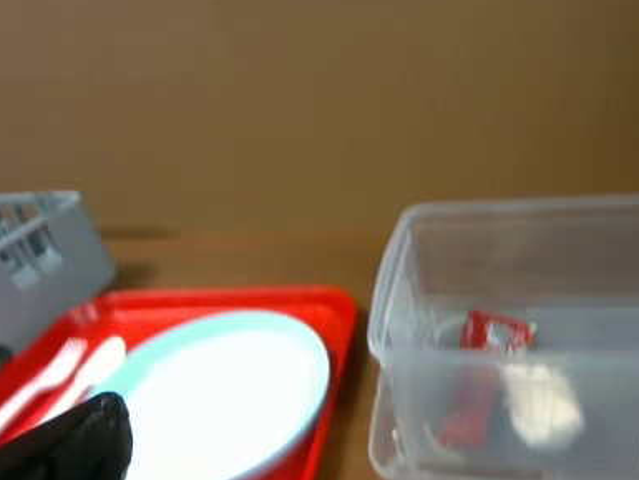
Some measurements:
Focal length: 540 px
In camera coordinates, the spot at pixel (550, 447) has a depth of 0.294 m.
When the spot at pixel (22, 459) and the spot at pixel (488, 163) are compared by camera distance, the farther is the spot at pixel (488, 163).
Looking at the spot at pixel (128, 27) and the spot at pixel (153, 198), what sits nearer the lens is the spot at pixel (128, 27).
